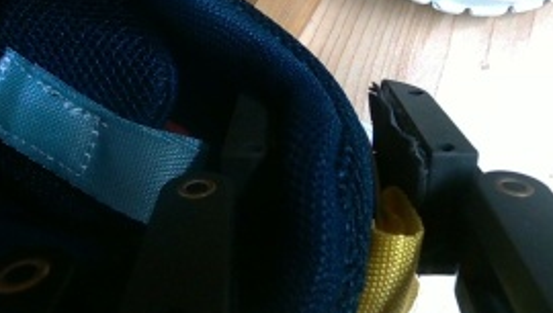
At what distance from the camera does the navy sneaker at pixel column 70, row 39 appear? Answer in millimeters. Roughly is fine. 106 millimetres.
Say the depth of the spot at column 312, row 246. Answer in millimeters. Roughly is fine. 76 millimetres.
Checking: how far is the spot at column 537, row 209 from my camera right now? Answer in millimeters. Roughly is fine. 68 millimetres.
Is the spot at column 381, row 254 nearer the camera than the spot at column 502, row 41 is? Yes.
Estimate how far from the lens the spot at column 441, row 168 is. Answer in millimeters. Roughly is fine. 80 millimetres.
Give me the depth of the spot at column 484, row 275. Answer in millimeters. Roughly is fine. 73 millimetres.
